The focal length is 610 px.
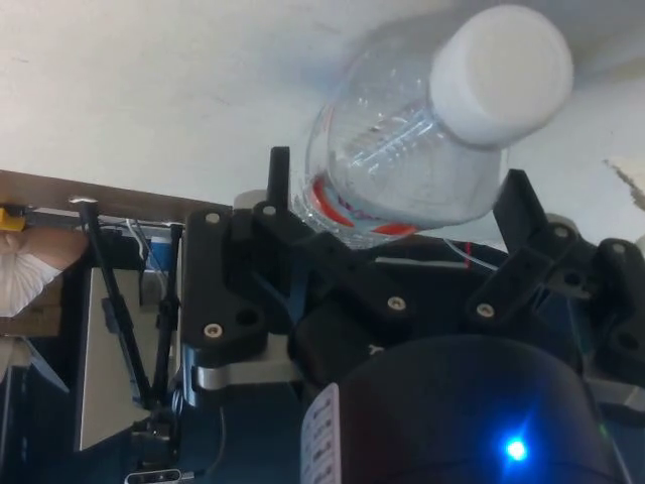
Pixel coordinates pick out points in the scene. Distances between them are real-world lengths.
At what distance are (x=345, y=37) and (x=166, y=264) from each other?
1521mm

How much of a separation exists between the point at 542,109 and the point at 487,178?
1.57 inches

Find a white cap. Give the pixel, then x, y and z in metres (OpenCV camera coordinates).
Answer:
(501, 75), at (0.042, -0.043, 0.148)

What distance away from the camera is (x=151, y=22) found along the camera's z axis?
8.45 inches

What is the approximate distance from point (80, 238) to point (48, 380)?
5.677 feet

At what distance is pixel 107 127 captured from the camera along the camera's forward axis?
35.8 cm

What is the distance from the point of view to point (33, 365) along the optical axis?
3.191m

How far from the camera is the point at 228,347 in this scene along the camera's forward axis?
0.451 ft

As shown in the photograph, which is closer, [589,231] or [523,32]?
[523,32]

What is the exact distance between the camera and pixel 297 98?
284 millimetres

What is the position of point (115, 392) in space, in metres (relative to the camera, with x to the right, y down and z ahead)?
(-0.440, 0.294, 1.298)

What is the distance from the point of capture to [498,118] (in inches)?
5.93

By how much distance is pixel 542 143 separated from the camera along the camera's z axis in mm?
334

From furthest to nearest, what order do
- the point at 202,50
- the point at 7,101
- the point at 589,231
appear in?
the point at 589,231 > the point at 7,101 > the point at 202,50

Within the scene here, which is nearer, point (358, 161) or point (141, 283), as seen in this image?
point (358, 161)

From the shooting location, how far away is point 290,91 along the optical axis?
0.901 ft

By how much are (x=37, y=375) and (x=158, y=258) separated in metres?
1.942

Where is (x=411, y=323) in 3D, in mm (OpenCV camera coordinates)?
(19, 15, 134)
